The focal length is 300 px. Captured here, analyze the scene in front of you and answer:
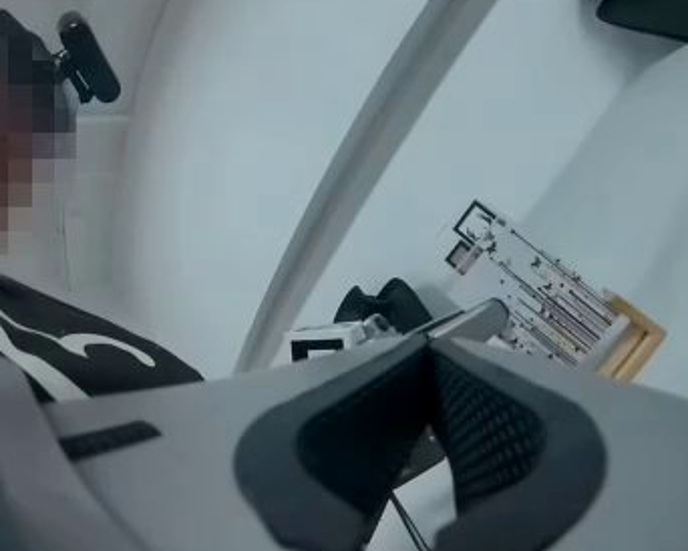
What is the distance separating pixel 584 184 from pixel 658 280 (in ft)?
1.563

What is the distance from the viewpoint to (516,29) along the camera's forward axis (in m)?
0.684

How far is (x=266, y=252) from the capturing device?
1510 millimetres

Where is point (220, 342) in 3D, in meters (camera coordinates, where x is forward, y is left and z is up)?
(2.063, 0.793, -0.441)

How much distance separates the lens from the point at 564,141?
74.8 centimetres

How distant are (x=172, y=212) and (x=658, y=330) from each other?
7.224 feet

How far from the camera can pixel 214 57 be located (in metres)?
1.305

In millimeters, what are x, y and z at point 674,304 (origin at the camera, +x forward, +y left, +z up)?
(157, -255, -44)

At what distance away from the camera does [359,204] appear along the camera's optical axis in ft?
4.175

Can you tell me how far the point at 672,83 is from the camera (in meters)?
0.265

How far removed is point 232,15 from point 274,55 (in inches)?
15.87

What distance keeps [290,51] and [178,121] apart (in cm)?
90.3

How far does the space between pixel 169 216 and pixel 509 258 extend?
2108mm

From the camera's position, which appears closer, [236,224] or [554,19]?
[554,19]

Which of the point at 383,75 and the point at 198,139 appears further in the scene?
the point at 198,139

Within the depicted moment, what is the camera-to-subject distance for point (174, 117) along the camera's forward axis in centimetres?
161.1

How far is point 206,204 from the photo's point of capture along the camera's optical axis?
1655 millimetres

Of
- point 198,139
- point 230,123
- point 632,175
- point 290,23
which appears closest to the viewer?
point 632,175

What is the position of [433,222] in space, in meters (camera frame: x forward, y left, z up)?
(1.116, -0.334, 0.196)

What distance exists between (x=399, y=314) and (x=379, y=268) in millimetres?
237

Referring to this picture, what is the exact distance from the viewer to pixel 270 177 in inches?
52.55

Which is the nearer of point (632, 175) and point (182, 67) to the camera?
point (632, 175)

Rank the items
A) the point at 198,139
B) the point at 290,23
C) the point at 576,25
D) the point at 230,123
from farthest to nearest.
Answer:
the point at 198,139, the point at 230,123, the point at 290,23, the point at 576,25
